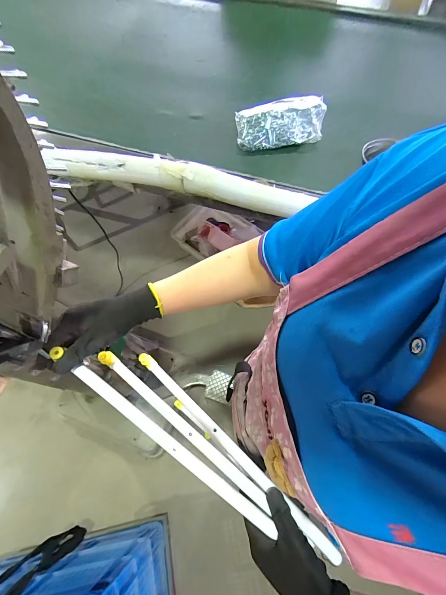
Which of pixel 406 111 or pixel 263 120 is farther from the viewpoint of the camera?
pixel 406 111

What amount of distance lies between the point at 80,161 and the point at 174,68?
66.4 cm

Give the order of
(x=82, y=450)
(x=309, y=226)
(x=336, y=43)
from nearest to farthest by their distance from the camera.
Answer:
(x=309, y=226) → (x=336, y=43) → (x=82, y=450)

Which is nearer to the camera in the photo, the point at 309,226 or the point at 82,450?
the point at 309,226

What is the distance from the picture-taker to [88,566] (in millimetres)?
785

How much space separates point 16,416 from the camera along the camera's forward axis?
1.441 meters

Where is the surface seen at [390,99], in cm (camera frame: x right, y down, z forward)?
(64.8, -76.0, 109.1)

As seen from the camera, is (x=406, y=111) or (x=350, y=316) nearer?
(x=350, y=316)

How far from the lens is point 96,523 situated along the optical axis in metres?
1.177

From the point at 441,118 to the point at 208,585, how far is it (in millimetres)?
2029

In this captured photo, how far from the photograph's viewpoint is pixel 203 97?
1.037m

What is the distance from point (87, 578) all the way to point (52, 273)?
0.905m

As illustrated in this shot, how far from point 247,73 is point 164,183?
0.634 meters

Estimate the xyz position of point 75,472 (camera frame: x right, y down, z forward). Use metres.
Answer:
(-0.720, 0.861, 1.336)

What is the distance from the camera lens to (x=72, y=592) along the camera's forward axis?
62.7 centimetres

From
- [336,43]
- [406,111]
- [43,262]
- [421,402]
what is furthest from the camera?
[336,43]

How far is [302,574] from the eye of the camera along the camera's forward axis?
0.939 feet

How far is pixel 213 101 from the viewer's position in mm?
1041

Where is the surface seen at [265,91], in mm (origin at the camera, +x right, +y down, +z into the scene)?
(166, -800, 1116)

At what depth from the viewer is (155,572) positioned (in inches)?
37.81

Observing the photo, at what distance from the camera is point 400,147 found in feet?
0.771

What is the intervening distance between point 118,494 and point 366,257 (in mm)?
1556

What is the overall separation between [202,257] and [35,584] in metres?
1.481
